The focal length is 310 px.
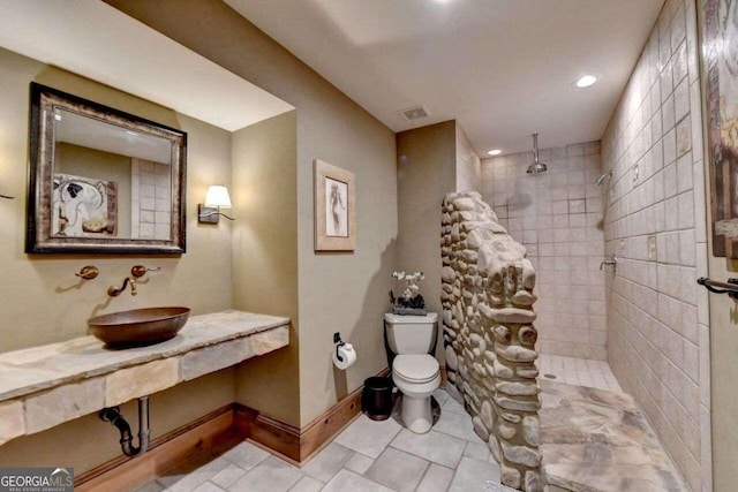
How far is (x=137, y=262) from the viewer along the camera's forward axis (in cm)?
186

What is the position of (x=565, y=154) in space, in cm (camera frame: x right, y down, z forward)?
(239, -111, 374)

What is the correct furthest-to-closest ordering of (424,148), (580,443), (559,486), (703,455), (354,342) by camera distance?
(424,148) > (354,342) > (580,443) > (559,486) > (703,455)

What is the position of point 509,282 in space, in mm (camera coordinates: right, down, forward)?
(836, 220, 1838)

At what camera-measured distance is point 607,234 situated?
3.32 metres

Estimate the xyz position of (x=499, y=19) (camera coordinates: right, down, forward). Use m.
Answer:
(0.73, -1.26, 1.71)

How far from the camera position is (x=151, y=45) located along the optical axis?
1436 mm

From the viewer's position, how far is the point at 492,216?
2768mm

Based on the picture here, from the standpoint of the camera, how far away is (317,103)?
7.23 feet

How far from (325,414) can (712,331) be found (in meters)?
2.12

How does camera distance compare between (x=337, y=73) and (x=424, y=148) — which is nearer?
(x=337, y=73)

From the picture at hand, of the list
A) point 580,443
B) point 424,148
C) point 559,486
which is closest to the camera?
point 559,486

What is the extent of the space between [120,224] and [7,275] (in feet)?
1.66

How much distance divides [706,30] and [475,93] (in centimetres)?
138

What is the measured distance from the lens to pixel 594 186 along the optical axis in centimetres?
359

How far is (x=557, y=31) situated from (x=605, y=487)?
2.48 metres

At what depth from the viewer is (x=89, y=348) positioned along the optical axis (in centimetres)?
146

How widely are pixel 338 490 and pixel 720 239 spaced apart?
214cm

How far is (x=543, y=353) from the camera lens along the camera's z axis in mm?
3854

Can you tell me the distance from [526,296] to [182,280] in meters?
2.18

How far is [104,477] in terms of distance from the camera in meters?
1.64

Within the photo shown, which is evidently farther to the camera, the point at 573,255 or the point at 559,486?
the point at 573,255

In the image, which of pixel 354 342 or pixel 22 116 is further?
pixel 354 342
